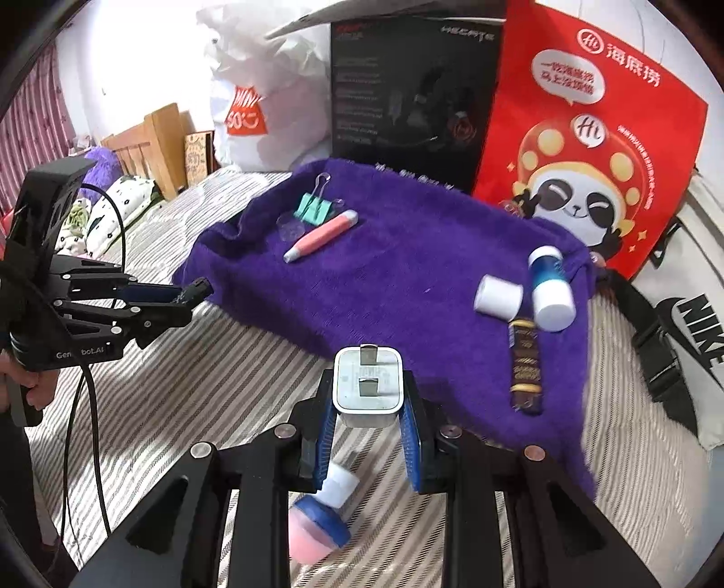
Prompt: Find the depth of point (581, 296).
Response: I'd say 186 millimeters.

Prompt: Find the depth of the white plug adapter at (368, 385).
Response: I'd say 98 millimeters.

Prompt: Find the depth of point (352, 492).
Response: I'd say 126 millimeters.

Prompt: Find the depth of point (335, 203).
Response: I'd say 306 millimeters.

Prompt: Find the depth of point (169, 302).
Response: I'd say 181 millimeters.

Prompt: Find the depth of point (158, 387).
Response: I'd say 168 millimeters.

